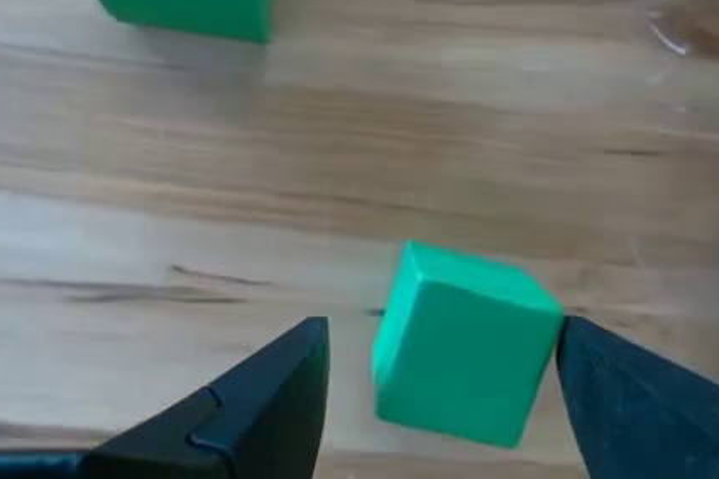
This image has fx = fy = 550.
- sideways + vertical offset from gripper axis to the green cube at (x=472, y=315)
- About 0.3 cm right and 0.8 cm up.
